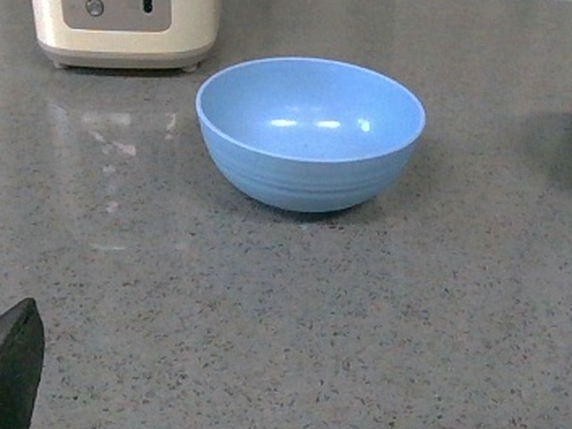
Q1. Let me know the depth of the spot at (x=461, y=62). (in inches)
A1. 23.9 in

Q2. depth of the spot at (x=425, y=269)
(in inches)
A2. 13.8 in

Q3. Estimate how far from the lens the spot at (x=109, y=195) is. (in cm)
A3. 38.6 cm

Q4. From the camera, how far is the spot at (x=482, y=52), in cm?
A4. 63.3 cm

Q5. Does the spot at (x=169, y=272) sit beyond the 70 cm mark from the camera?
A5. no

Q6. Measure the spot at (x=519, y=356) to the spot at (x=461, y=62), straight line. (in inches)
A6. 14.7 in

